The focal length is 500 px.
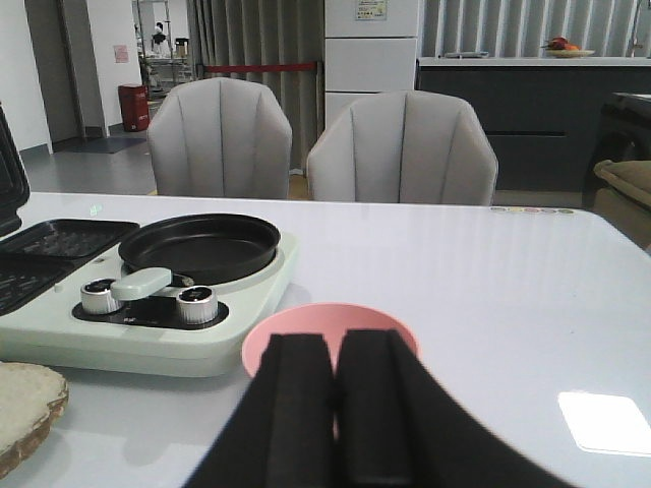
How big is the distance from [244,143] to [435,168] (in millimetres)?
769

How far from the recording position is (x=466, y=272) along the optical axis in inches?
24.98

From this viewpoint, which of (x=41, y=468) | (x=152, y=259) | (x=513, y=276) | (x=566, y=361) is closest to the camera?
(x=41, y=468)

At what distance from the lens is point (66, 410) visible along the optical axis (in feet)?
1.31

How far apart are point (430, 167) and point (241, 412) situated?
1278mm

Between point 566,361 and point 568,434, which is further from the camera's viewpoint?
point 566,361

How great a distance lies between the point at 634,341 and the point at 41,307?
0.55m

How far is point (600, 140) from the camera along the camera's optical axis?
201.3 cm

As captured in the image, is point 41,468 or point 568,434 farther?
point 568,434

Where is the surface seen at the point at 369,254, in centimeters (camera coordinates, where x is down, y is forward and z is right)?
(3.1, 69.2, 6.5)

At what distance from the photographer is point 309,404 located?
86 mm

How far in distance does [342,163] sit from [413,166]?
0.19 m

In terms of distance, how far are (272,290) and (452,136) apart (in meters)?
0.94

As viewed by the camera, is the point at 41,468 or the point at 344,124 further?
the point at 344,124

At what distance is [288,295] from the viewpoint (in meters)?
0.58

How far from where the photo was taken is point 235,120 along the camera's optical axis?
178.9 centimetres

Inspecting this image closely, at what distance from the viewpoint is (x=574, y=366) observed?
45.1cm

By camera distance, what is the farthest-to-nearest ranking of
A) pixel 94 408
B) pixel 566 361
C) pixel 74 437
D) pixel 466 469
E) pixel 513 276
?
pixel 513 276 > pixel 566 361 > pixel 94 408 > pixel 74 437 > pixel 466 469

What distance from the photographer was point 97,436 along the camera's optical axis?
1.222ft

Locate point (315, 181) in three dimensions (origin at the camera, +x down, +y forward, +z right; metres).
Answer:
(-0.131, 1.292, -0.018)

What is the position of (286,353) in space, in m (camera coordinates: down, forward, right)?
(0.025, 0.103, -0.007)

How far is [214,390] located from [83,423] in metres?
0.10

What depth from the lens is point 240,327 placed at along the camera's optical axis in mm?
401
